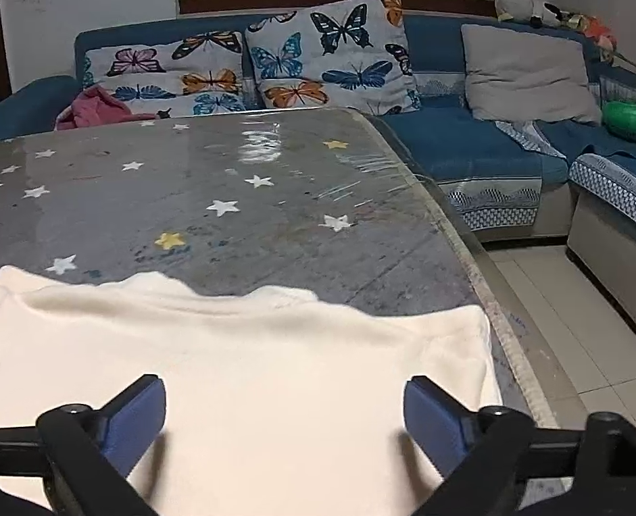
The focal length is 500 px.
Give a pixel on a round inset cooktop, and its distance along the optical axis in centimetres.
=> Not in frame
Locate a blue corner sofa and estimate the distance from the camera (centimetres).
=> (487, 160), 146 centimetres
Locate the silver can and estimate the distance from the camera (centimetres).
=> Not in this picture
